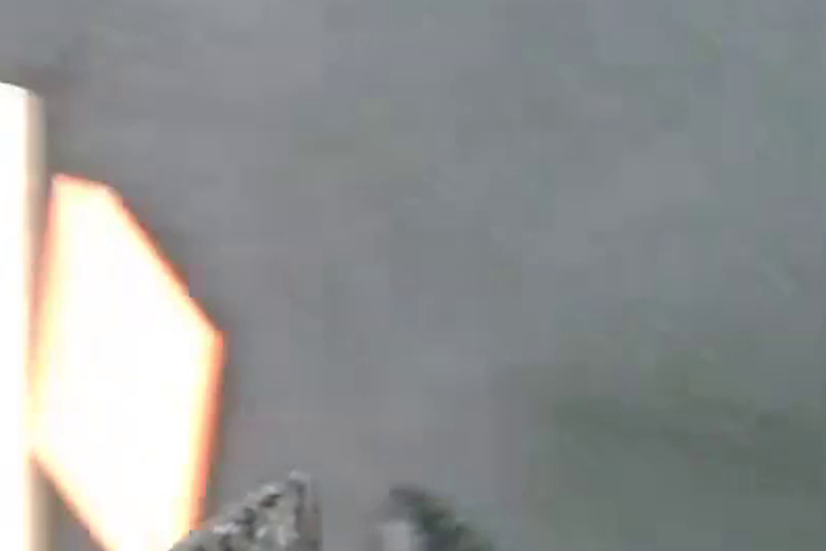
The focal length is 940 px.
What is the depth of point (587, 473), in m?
0.176
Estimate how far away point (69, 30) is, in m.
0.179
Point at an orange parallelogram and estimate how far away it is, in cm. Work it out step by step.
Position in the image: (121, 400)
Edges: (32, 369), (221, 386)
Apparent size = √((221 − 32)² + (386 − 369)²) = 190 px
True size ≈ 3.5 cm
Depth = focal length × true size / apparent size = 940 × 3.5 / 190 = 17.3 cm
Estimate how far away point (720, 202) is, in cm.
17.4
